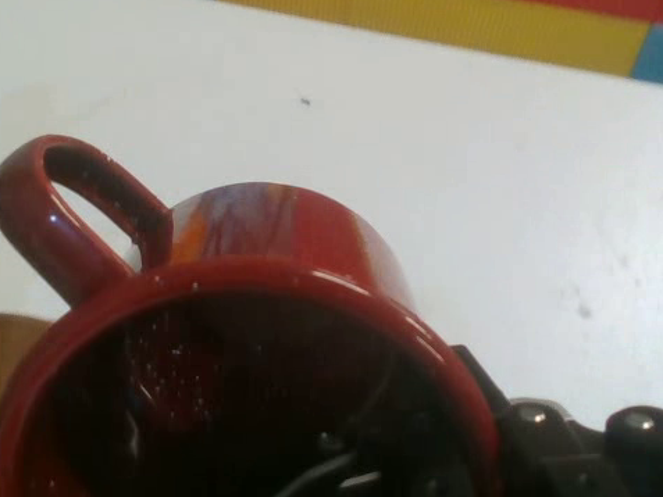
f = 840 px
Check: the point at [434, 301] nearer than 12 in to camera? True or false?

false

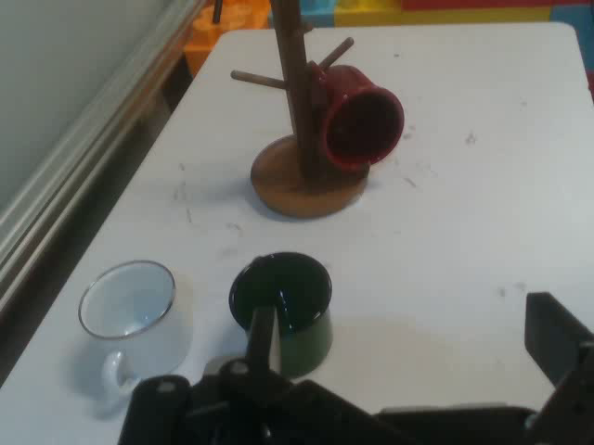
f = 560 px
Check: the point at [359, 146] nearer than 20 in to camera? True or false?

false

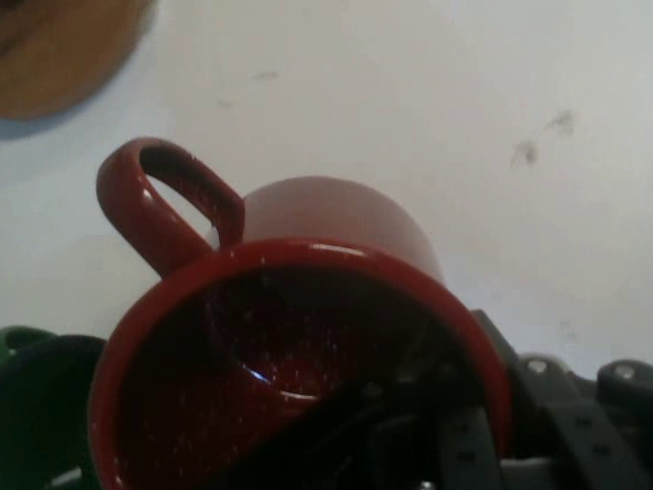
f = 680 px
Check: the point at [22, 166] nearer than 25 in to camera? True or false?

true

